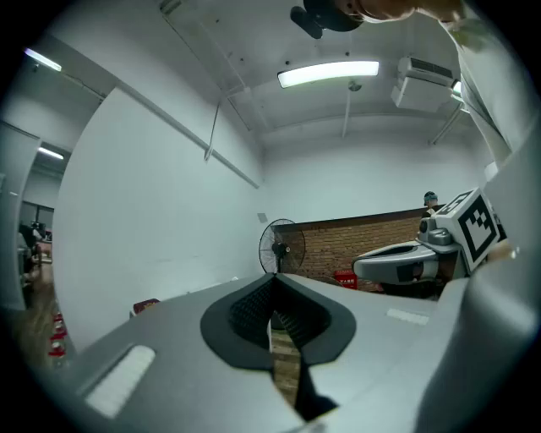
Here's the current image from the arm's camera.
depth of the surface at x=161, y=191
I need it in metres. Roughly 0.74 meters.
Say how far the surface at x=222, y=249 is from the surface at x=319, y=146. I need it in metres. Roughly 2.39 meters.
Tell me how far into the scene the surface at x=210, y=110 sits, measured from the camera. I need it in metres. Roughly 1.13 meters.
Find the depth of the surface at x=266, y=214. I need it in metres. Roughly 2.27 meters.
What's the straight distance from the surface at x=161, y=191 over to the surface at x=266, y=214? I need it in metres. Roughly 1.69 meters.
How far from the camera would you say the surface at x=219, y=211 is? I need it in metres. Roughly 1.33 meters.
